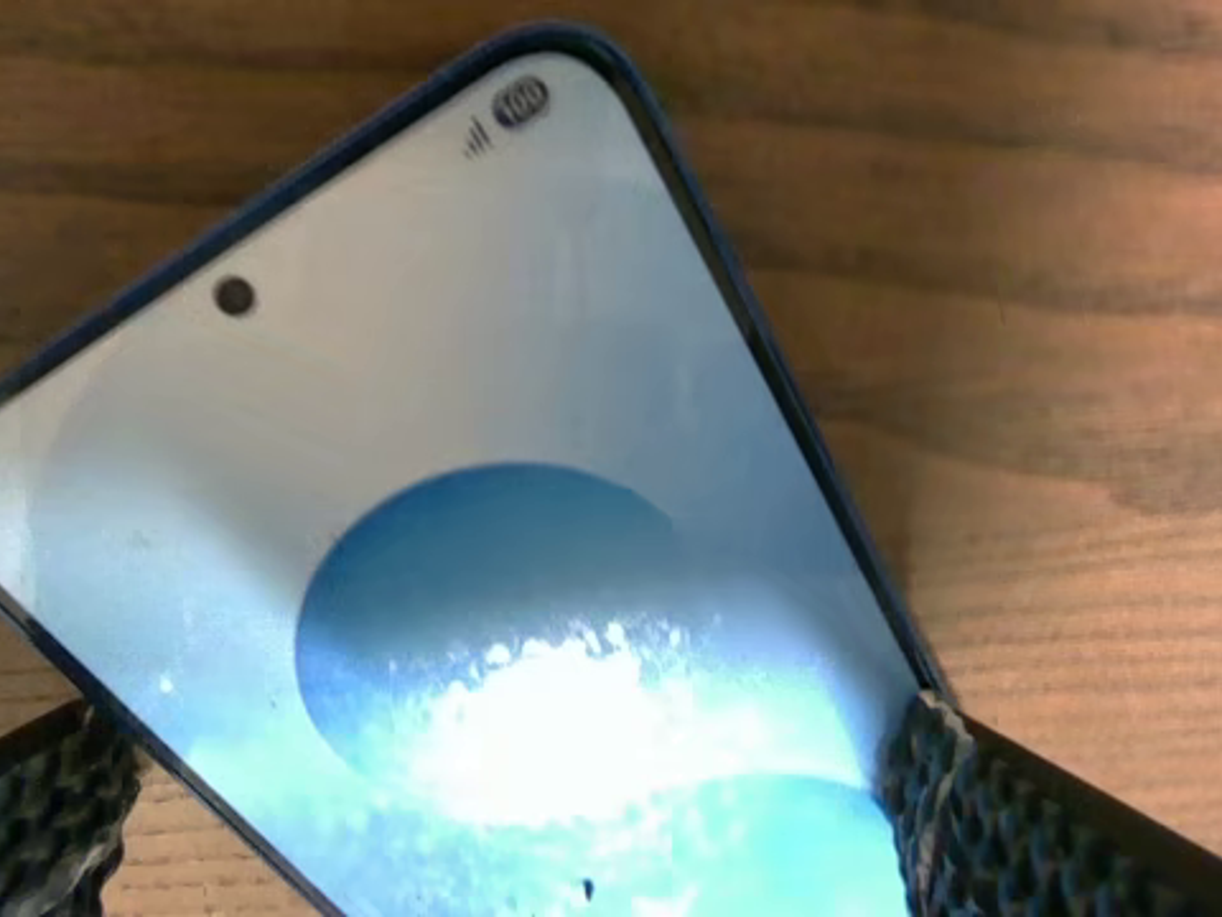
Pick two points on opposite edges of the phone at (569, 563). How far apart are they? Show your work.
True size ≈ 7.7 cm
Opposite edges: (216, 809), (799, 403)
Apparent size = √((799 − 216)² + (809 − 403)²) = 710 px
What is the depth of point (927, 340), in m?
0.085
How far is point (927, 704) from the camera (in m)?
0.093
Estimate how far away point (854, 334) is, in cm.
8.5
